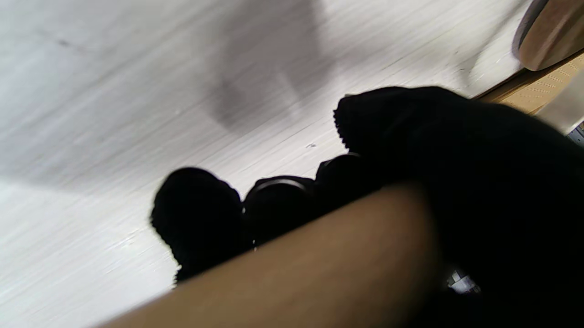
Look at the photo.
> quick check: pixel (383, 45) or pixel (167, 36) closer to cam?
pixel (167, 36)
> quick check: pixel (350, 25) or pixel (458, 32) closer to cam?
pixel (350, 25)
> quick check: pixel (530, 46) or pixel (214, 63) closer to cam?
pixel (214, 63)
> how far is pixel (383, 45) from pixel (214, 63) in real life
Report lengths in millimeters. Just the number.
78
